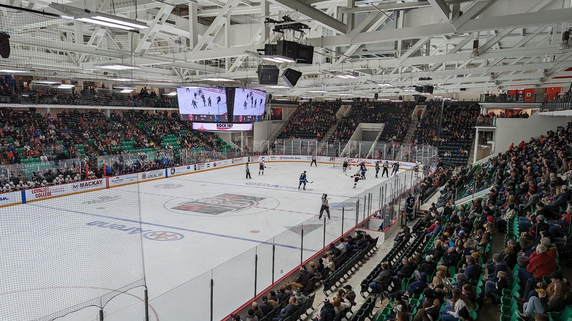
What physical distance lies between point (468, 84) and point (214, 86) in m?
15.0

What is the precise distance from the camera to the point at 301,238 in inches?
364

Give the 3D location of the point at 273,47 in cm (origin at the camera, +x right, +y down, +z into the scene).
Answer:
(-28, -248, 860)

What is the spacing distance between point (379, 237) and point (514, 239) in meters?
4.98

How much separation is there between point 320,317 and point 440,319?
183 cm

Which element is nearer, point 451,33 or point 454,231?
point 451,33

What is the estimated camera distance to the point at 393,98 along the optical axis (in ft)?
154

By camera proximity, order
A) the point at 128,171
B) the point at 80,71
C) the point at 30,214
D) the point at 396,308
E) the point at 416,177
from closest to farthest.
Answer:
the point at 396,308 < the point at 80,71 < the point at 30,214 < the point at 416,177 < the point at 128,171

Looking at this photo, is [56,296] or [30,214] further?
[30,214]

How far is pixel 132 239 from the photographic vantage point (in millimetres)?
12211

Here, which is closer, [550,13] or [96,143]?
[550,13]

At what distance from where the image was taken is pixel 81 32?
11.2m

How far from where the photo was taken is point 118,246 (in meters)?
11.6

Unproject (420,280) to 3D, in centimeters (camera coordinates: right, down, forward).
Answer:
(248, 220, 720)

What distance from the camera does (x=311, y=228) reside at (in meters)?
9.74

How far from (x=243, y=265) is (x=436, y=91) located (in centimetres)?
2952

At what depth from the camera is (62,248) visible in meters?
11.3

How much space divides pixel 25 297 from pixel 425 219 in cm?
1101

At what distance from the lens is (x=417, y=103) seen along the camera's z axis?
28.4 m

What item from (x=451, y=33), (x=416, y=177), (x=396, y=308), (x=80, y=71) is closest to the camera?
(x=396, y=308)

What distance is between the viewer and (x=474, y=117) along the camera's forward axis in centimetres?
3634

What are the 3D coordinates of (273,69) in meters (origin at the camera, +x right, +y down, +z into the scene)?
(-0.45, -3.19, 13.65)

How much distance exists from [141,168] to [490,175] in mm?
18171
